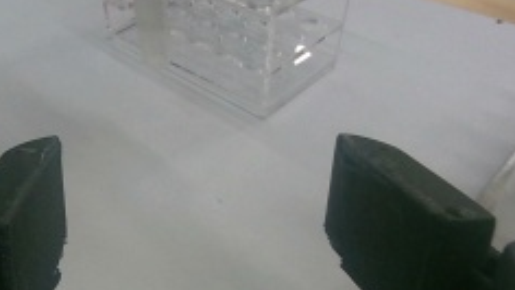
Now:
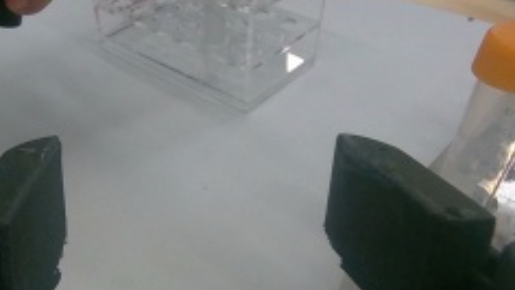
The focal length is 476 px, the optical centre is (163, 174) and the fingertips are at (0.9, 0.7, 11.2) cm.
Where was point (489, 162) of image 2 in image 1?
out of view
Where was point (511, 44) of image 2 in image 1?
out of view
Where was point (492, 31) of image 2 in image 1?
out of view
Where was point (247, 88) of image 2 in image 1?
[265, 93]
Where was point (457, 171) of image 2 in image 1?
[511, 201]
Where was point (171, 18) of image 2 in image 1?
[185, 16]
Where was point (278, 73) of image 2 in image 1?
[297, 76]
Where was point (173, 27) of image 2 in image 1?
[187, 25]
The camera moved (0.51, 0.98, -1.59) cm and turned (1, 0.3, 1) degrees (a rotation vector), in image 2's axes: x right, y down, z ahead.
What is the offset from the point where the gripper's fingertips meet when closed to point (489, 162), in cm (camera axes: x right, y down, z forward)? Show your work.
Same point in image 1: out of view, so can't triangulate
Estimated depth ≈ 13.4 cm
Right of the camera = (x − centre x) × depth / focal length = (489 − 163) × 13.4 / 476 = 9.2 cm
Down from the camera = (y − centre y) × depth / focal length = (162 − 174) × 13.4 / 476 = -0.3 cm
From the fingertips = (right, down, depth) − fingertips = (9.2, -0.3, 13.4) − (0.9, 0.7, 11.2) = (8.3, -1.0, 2.2) cm
Is that point where the fingertips would close? no
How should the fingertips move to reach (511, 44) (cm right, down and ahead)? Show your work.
Same point in image 1: out of view, so can't triangulate
Estimated depth ≈ 11.5 cm
Right of the camera = (x − centre x) × depth / focal length = (511 − 163) × 11.5 / 476 = 8.4 cm
Down from the camera = (y − centre y) × depth / focal length = (44 − 174) × 11.5 / 476 = -3.1 cm
From the fingertips = (right, down, depth) − fingertips = (8.4, -3.1, 11.5) − (0.9, 0.7, 11.2) = (7.5, -3.8, 0.3) cm
Is that point where the fingertips would close? no
